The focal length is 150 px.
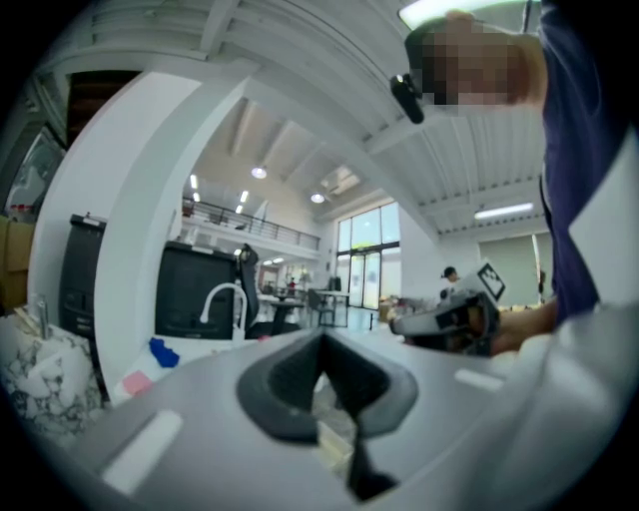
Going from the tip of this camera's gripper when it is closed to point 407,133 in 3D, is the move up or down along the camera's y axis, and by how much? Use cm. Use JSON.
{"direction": "up", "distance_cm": 133.0}

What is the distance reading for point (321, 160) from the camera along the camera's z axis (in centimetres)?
516.0

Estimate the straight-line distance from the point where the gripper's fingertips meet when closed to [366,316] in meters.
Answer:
4.758

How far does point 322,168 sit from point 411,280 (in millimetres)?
5301

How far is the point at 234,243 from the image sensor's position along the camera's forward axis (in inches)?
227.13

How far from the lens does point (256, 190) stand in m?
5.784

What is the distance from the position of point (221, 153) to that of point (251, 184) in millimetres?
1840

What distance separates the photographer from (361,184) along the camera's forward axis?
578.6cm

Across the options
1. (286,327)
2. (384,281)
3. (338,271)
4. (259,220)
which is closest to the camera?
(286,327)

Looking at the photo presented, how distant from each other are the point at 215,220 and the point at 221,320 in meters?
5.827

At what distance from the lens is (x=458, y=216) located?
8.990ft

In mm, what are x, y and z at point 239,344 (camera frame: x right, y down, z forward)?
(-417, 438, 650)

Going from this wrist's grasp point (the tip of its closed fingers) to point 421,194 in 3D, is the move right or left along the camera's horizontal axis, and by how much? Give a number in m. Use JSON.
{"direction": "right", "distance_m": 1.840}

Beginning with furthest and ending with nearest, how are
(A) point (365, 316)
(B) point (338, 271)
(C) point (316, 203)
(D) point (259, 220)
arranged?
(C) point (316, 203), (B) point (338, 271), (D) point (259, 220), (A) point (365, 316)

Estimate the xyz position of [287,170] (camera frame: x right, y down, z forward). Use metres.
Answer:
(-1.506, -3.904, 5.978)

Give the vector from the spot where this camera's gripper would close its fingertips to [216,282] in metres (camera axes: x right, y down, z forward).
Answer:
(-0.701, 0.106, 0.761)

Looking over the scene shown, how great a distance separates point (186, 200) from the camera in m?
4.240

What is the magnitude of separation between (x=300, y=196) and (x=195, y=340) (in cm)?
749.9

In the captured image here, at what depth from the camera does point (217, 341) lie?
647mm

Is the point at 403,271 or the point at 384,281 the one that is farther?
the point at 384,281

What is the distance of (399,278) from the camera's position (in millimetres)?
4771

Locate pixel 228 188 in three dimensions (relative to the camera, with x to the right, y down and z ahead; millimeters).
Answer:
(-3769, -2868, 5208)

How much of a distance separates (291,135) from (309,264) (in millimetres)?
5707

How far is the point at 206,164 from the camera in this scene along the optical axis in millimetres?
4381

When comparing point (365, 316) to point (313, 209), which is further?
point (313, 209)

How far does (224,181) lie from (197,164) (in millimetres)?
1263

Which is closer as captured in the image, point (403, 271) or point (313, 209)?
point (403, 271)
